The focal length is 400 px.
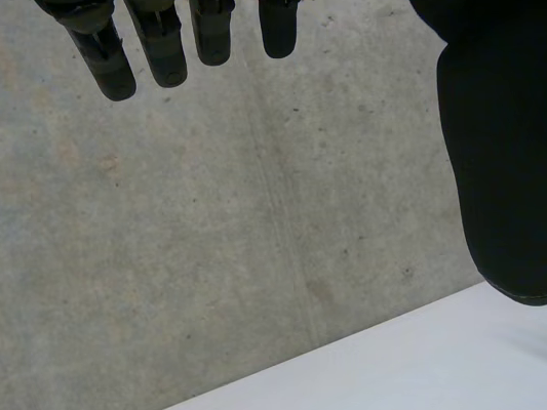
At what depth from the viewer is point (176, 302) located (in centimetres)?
67.6

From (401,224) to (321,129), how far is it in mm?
241

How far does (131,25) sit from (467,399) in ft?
2.383

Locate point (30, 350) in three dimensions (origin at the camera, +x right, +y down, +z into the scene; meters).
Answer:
(-0.373, 0.223, 0.631)

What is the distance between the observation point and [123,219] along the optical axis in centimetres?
65.9

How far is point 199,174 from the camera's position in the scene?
685mm

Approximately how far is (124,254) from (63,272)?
93 millimetres

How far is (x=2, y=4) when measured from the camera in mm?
621

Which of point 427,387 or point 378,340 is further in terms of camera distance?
point 378,340

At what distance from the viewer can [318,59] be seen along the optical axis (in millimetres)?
731

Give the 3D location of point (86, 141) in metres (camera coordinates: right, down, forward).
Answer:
(-0.292, -0.099, 0.646)

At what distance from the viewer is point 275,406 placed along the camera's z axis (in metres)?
0.582

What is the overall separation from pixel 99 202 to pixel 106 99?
0.163 metres

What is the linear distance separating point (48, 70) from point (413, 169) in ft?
2.123

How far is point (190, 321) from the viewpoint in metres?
0.682

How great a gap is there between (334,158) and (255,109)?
16.8 cm

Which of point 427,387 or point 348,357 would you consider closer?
point 427,387

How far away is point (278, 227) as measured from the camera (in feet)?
2.345

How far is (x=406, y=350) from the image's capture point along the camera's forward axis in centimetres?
62.8

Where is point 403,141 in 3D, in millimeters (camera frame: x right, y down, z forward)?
(253, -122, 769)
